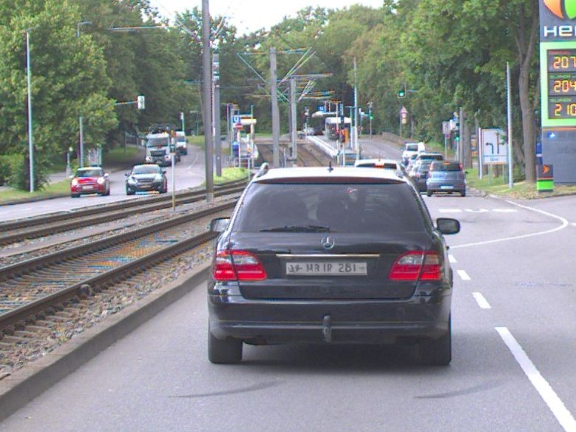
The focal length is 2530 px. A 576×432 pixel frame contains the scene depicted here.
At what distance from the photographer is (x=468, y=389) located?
17.1 m

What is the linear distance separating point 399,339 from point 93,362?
7.47 feet

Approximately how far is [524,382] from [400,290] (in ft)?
3.98

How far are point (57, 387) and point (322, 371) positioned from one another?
2.94 metres

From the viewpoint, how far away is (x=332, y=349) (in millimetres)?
17319

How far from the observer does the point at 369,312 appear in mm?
17234

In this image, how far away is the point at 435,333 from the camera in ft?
56.5

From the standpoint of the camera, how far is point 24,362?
17975 mm

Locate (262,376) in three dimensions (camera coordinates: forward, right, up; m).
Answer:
(17.96, -0.18, -1.13)

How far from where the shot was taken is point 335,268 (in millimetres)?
17199

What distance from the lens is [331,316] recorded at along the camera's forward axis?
17170 mm

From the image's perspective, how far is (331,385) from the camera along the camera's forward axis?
57.1ft

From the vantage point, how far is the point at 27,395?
15.2m

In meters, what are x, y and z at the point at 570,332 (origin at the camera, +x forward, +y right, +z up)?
(22.53, 2.52, -1.04)

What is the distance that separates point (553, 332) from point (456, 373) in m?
4.52

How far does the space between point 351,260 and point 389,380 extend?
108cm

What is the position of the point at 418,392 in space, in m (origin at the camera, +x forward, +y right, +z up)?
(16.81, 0.87, -1.16)

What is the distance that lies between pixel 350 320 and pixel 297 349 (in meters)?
0.43
